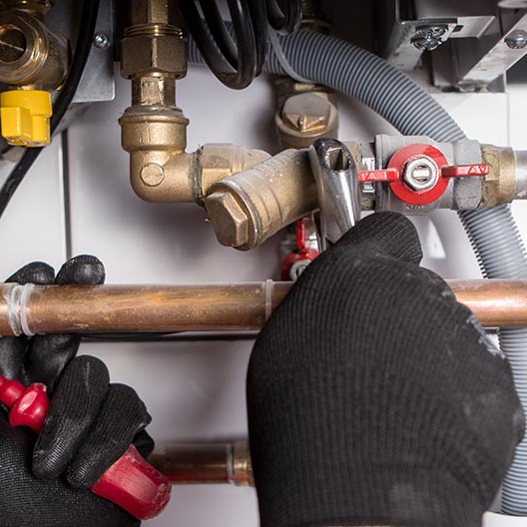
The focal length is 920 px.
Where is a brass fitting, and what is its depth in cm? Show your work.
Pixel: (262, 200)
Opposite edges: (215, 229), (310, 170)
Size in pixels = √((310 - 215)² + (229 - 170)²) = 112 px
Actual size ≈ 5.0 cm
Distance from the camera = focal length · actual size / size in pixels = 920 · 5.0 / 112 = 41.1 cm
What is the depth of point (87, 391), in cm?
46.5
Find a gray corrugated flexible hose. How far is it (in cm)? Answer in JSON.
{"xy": [481, 235], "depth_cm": 48.5}
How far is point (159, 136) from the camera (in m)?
0.463
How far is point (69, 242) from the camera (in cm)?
55.7
